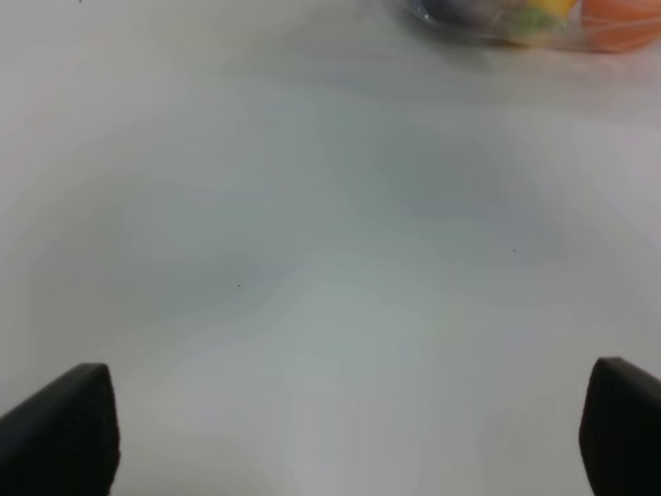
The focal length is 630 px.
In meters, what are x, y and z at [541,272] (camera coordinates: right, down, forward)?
(0.150, 0.020, 0.446)

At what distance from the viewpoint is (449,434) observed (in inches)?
14.69

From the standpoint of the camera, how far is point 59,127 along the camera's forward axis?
20.16 inches

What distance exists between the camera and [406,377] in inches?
15.56

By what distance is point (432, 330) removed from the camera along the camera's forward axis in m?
0.42

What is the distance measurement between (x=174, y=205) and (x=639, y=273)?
0.34m

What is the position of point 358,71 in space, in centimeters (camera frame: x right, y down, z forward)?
(2.7, -15.6, 56.8)

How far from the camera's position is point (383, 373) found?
39.6 cm

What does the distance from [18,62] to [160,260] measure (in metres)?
0.26

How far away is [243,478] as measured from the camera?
0.36 m

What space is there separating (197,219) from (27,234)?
0.393ft

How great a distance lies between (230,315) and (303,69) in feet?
0.83

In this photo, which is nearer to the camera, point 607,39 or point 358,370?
point 358,370

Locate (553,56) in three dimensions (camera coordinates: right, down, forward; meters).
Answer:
(0.210, -0.176, 0.595)

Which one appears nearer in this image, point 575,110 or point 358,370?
point 358,370

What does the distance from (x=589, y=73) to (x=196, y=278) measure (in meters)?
0.40

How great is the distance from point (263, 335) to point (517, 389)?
164mm

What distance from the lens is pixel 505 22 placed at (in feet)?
1.84

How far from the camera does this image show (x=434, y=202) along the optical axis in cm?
48.5

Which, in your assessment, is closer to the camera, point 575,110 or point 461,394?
point 461,394

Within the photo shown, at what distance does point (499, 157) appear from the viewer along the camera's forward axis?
513 mm
